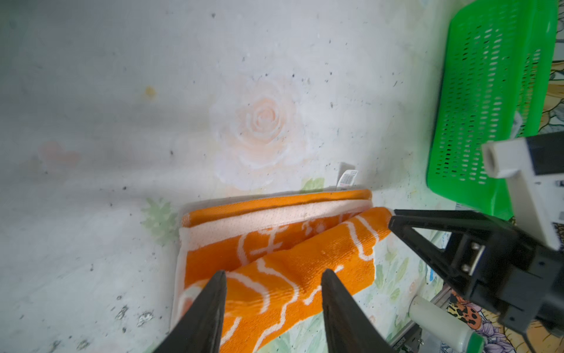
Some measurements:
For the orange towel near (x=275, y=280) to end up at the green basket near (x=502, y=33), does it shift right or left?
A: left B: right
B
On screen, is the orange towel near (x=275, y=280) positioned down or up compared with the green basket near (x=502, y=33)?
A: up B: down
B
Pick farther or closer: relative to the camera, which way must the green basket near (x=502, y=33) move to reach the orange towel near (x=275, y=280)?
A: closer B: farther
A
